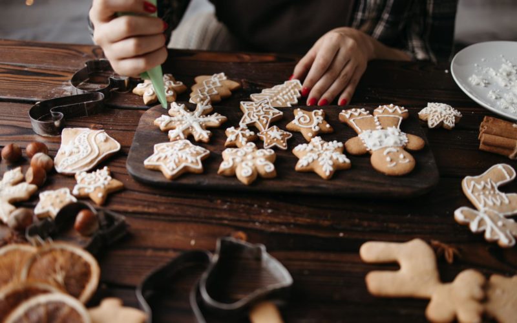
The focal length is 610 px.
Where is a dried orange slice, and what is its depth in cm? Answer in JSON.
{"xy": [64, 269], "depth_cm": 50.5}
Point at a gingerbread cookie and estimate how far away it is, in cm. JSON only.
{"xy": [382, 138], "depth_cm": 63.3}
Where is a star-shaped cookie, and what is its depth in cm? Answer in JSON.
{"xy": [190, 121], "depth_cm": 65.3}
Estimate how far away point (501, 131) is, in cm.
66.3
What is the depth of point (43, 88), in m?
0.737
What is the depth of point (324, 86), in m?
0.730
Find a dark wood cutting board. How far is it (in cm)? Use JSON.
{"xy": [284, 161], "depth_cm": 61.8}
